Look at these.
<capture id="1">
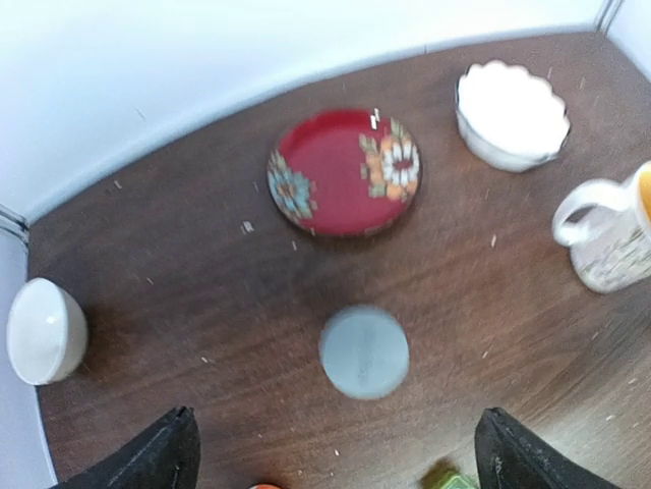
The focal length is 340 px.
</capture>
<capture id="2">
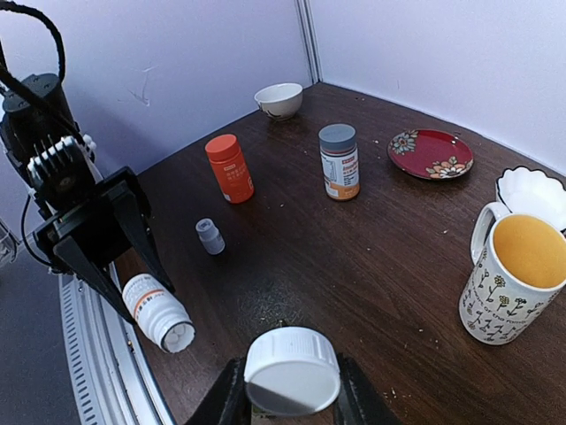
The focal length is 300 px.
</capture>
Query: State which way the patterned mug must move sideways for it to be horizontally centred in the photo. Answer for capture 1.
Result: Left
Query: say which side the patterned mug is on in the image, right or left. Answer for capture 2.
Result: Right
